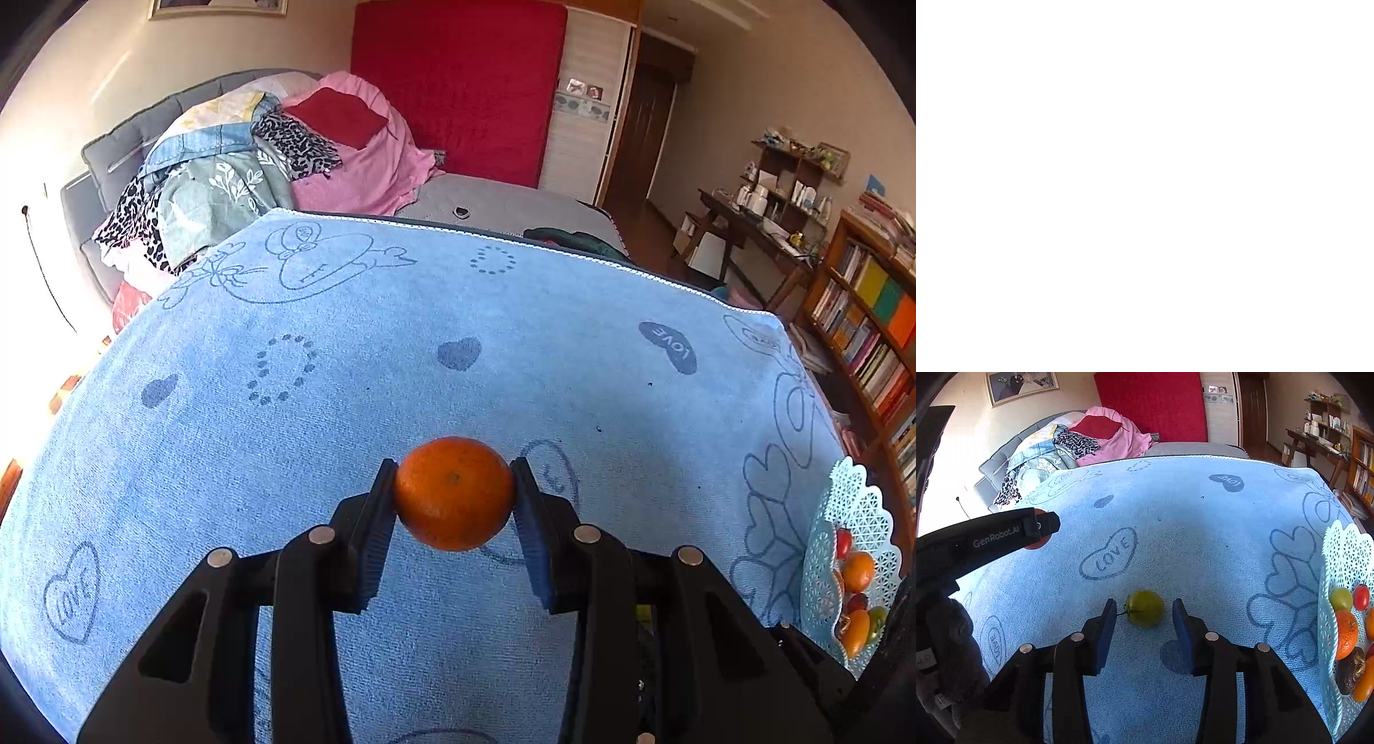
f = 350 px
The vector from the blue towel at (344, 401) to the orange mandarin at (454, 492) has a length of 5 in.
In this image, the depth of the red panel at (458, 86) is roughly 83 in.
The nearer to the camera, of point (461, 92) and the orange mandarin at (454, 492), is the orange mandarin at (454, 492).
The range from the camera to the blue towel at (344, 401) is 9 in.
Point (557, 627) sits 5 in from the camera.
